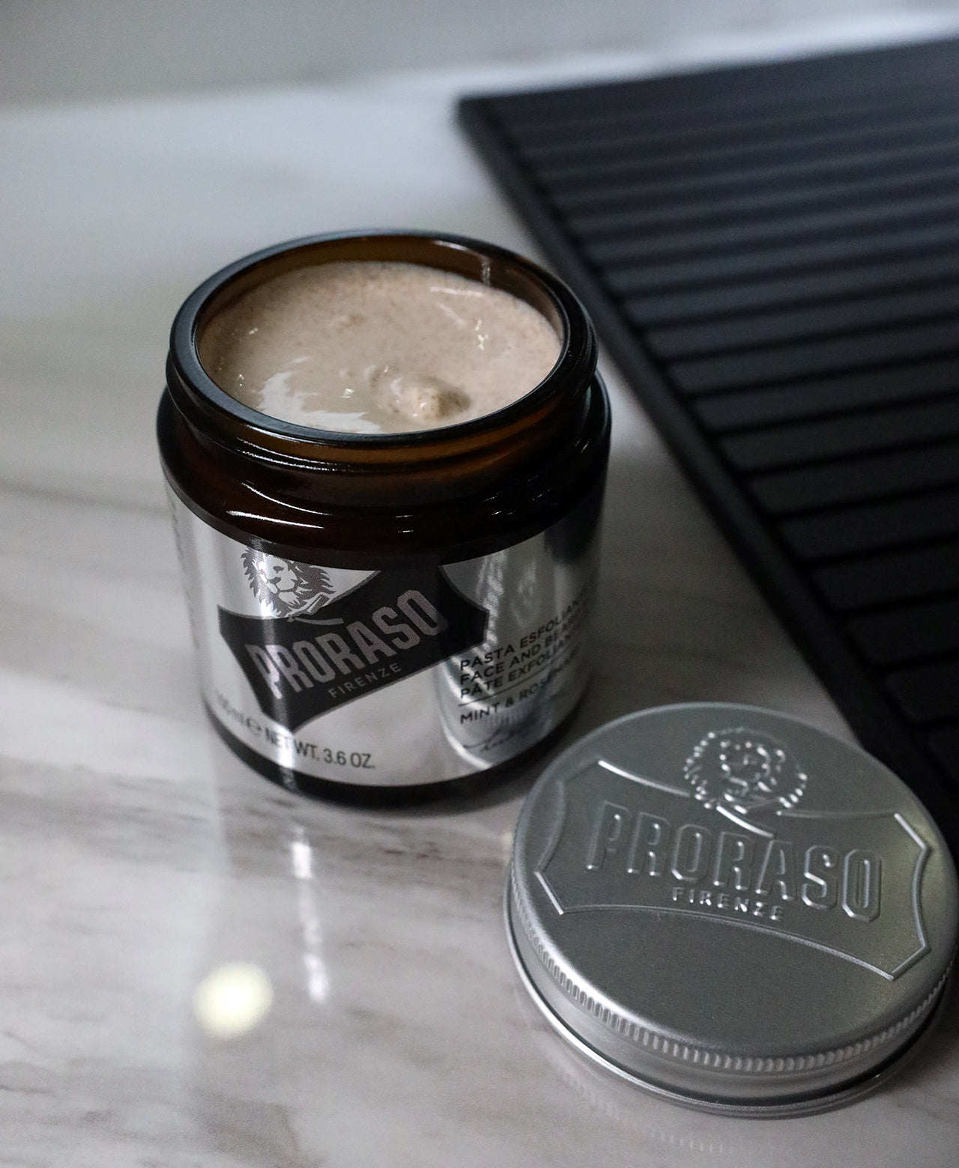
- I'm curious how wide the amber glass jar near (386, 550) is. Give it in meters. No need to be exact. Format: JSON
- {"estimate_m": 0.06}
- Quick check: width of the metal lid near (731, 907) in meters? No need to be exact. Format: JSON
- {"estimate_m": 0.06}
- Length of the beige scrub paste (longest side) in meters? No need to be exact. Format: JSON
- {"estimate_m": 0.05}
